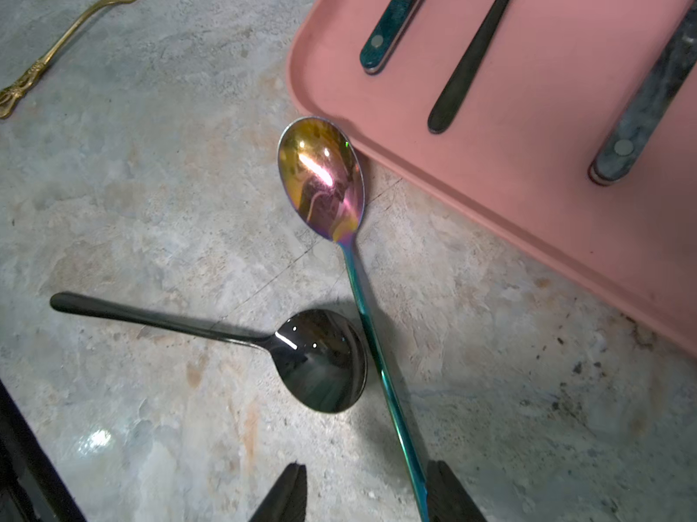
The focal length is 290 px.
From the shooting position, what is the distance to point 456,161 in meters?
0.12

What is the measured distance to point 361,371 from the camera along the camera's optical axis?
12.3cm

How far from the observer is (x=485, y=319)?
11.4cm

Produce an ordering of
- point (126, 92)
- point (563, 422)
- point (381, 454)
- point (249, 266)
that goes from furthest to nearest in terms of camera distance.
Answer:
point (126, 92) → point (249, 266) → point (381, 454) → point (563, 422)

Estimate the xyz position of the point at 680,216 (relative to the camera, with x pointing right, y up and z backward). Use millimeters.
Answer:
(113, 14, -94)

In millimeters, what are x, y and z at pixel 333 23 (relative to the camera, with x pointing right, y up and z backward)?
(-7, 101, -133)

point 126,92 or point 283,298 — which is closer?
point 283,298

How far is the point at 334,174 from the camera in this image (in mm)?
127

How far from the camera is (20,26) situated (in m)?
0.20

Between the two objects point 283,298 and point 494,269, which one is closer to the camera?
point 494,269

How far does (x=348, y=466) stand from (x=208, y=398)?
77mm

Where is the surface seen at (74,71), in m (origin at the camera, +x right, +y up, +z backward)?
(-0.167, 0.108, -0.186)

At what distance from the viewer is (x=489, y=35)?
113mm

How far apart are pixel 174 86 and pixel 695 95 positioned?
0.23 meters

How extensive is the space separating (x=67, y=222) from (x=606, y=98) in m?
0.28

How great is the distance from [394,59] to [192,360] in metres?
0.17

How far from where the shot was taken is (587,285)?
0.338 ft

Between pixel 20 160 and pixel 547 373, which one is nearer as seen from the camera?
pixel 547 373

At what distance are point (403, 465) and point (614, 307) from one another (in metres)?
0.10

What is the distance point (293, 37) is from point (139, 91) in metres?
0.10

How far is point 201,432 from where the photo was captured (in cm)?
15.4

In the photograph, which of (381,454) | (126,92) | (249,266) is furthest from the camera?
(126,92)

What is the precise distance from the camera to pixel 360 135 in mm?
129
